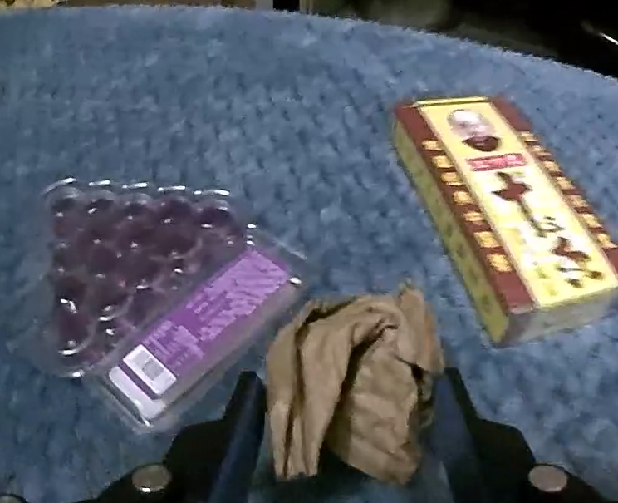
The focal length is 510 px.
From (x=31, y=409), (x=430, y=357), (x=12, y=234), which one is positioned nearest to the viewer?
(x=430, y=357)

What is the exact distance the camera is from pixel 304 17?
12.38 inches

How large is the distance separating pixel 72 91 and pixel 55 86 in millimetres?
17

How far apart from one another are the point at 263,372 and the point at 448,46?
24.6 cm

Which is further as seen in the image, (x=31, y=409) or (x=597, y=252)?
(x=597, y=252)

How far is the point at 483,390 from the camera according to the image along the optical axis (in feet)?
0.500

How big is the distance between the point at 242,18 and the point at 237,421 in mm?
286

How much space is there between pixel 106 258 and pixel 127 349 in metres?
0.041

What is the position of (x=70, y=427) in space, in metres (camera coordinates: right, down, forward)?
(-0.075, 0.054, 0.141)

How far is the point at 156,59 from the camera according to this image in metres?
0.288

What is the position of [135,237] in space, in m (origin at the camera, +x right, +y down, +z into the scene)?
(-0.067, -0.005, 0.190)

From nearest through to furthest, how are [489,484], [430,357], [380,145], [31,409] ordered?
[489,484]
[430,357]
[31,409]
[380,145]

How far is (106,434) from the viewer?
5.51 inches

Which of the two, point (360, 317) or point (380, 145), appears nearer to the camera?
point (360, 317)

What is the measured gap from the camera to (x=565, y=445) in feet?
0.446

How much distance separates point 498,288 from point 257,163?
0.399 feet

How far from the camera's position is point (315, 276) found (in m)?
0.185

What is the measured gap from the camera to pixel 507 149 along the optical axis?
205 millimetres

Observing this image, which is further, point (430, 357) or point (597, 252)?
point (597, 252)

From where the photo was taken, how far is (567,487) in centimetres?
6.8

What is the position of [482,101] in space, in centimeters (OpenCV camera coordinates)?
(8.3, -7.3, 23.1)

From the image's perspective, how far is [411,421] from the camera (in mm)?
117

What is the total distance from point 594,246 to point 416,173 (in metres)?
0.082
